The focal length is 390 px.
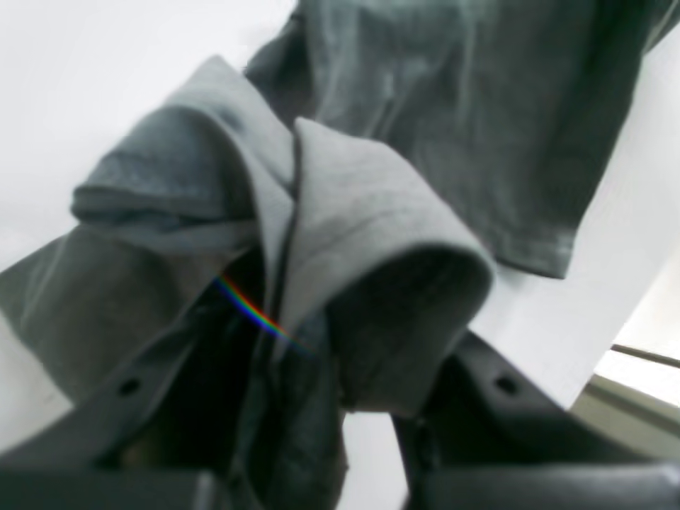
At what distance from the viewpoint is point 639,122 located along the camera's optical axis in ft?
0.766

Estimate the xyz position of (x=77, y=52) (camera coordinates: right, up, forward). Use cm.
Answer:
(-12.6, 9.7, 17.8)

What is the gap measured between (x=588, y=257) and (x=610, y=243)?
16 mm

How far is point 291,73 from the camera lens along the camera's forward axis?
17.9 cm

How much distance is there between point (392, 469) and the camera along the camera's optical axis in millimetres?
217

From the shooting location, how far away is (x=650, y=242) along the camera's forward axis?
240 mm

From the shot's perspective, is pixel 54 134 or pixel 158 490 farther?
pixel 54 134

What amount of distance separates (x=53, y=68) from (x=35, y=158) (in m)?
0.044

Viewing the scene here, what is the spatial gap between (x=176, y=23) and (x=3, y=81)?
0.282 ft

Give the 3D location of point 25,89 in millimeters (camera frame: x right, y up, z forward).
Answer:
(-150, 79, 175)

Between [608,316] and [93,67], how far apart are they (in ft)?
1.030

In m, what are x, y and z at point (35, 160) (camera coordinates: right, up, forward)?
(-0.146, 0.045, 0.177)

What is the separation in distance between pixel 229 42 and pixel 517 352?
0.231 metres

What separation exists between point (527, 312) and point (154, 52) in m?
0.244

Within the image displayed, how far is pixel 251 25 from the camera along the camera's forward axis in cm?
19.3

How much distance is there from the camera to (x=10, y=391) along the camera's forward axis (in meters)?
0.179

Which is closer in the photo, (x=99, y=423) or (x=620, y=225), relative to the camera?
(x=99, y=423)

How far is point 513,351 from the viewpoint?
0.228 m

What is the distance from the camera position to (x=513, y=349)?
22.8 cm

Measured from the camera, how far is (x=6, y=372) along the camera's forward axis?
179 mm

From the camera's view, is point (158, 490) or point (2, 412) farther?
point (2, 412)
